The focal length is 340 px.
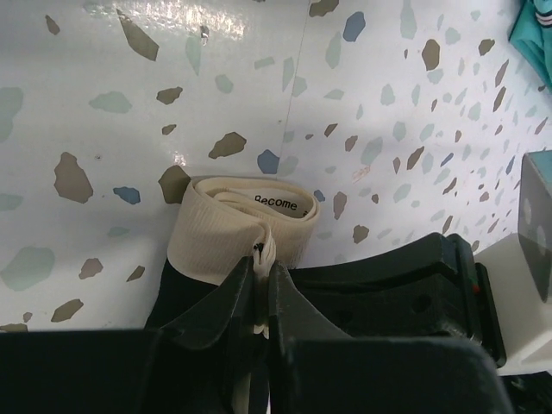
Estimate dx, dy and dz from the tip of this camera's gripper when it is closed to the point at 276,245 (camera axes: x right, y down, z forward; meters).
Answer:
(0.006, -0.008, 0.010)

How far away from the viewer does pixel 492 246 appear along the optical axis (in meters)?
0.152

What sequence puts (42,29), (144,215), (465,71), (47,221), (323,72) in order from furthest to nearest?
(465,71) > (323,72) > (144,215) > (47,221) > (42,29)

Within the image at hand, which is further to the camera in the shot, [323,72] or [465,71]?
[465,71]

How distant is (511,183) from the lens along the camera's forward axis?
0.376 meters

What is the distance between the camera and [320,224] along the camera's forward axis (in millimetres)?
222

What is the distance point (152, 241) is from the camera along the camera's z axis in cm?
15.9

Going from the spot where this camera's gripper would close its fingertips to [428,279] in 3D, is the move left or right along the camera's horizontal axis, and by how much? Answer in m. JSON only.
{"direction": "right", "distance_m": 0.064}

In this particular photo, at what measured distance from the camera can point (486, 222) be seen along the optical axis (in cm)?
38.4

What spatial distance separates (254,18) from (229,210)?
82mm

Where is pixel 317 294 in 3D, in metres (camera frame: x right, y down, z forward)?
(0.016, 0.038, 0.152)

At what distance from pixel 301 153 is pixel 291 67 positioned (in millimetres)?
45

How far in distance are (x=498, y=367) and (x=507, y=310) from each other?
0.074 ft

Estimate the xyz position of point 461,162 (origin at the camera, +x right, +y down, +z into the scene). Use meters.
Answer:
(0.158, -0.041, 0.292)

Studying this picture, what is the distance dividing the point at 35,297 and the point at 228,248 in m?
0.083

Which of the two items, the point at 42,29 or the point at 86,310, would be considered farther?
the point at 86,310

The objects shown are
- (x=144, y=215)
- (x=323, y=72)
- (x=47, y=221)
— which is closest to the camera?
(x=47, y=221)

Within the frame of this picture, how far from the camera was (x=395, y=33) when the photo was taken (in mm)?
187

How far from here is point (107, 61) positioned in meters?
0.119

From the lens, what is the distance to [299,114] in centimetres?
17.5

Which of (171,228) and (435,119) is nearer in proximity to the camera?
(171,228)

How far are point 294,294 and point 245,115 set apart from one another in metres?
0.093

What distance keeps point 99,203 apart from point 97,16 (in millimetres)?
69

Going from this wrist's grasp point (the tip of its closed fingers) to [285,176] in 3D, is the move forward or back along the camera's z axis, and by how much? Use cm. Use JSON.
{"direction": "forward", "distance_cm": 3.9}

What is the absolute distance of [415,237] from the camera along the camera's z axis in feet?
0.992

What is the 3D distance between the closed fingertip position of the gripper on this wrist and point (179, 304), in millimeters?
54

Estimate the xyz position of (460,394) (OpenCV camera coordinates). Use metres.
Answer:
(0.016, 0.017, 0.030)
